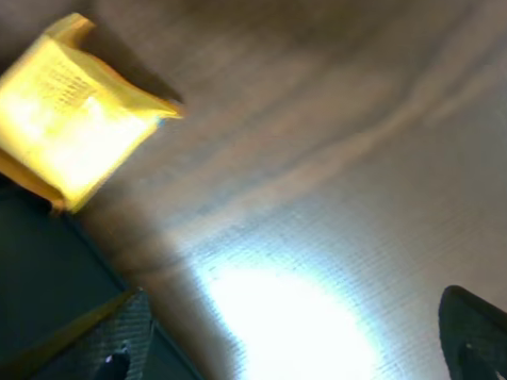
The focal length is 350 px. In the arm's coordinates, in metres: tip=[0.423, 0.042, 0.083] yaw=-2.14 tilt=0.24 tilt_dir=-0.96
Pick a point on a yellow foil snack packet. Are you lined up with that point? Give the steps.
Yellow foil snack packet: at (62, 113)
Going straight down, the gripper lands at: (274, 216)
Error right in the image ≈ -0.088 m
Error up in the image ≈ 0.054 m
Image right, in the arm's axes = (cos(yaw), sin(yaw)) = (cos(-2.14), sin(-2.14)) = (-0.539, -0.842)
Image up, in the arm's axes = (-sin(yaw), cos(yaw)) = (0.842, -0.539)
Move = error right × image right + error up × image up = -0.088 × (-0.539, -0.842) + 0.054 × (0.842, -0.539) = (0.093, 0.045) m
Target = tip + move = (0.423, 0.042) + (0.093, 0.045) = (0.516, 0.087) m
Distance to move = √(0.093² + 0.045²) = 0.103 m
Lined up (within 0.02 m)? 0.103 ≥ 0.02, so no
